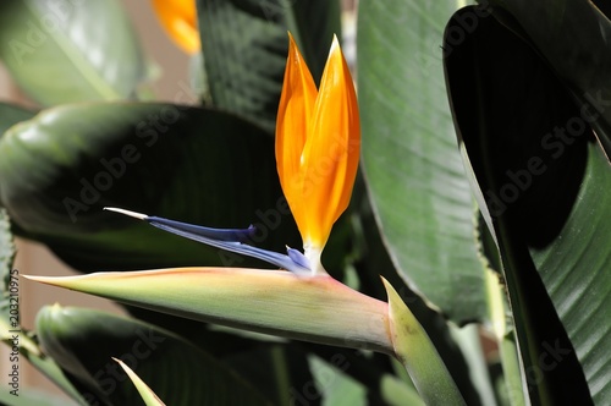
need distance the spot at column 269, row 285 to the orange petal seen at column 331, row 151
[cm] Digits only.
7.0
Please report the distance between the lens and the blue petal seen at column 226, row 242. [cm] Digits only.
64.9
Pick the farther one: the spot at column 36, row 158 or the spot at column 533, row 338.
spot at column 36, row 158
